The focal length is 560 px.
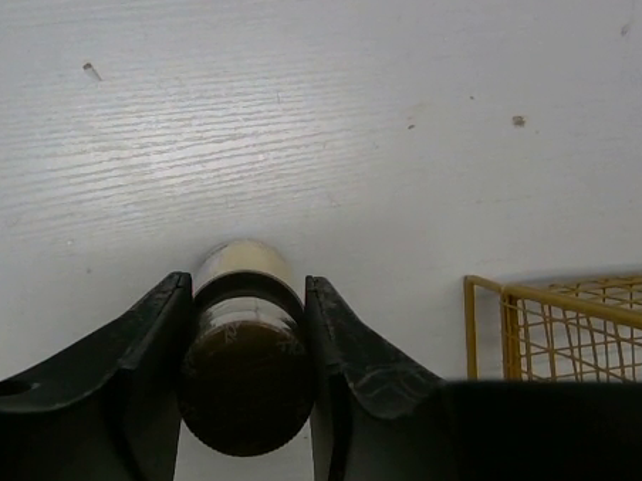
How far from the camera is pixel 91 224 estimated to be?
0.245m

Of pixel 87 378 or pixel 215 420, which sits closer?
pixel 87 378

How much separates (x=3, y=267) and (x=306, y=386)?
0.186m

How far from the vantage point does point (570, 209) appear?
11.46 inches

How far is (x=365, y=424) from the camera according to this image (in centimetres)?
6.2

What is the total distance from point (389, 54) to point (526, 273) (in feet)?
0.418

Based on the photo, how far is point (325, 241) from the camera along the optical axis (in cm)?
26.7

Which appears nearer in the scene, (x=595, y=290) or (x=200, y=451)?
(x=200, y=451)

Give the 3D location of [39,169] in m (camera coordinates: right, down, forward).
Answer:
(-0.126, -0.032, 0.238)

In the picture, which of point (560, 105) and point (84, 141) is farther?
point (560, 105)

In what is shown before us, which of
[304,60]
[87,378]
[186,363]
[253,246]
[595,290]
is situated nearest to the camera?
[87,378]

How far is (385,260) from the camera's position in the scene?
0.898 feet

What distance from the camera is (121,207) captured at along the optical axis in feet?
0.810

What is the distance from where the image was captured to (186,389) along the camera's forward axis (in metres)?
0.111

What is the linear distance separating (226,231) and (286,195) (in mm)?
33

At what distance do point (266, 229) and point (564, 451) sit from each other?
232mm

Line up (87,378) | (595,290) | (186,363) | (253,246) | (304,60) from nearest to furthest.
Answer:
1. (87,378)
2. (186,363)
3. (253,246)
4. (304,60)
5. (595,290)

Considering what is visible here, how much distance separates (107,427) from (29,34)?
22.3 centimetres

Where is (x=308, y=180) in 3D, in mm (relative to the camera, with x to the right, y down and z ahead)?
(-6, -28, 263)

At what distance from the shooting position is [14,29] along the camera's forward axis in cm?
23.2

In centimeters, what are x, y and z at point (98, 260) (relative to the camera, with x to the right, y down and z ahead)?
(-10.1, 0.9, 24.6)

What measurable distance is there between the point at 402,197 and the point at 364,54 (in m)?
0.071

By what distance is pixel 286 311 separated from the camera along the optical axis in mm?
130
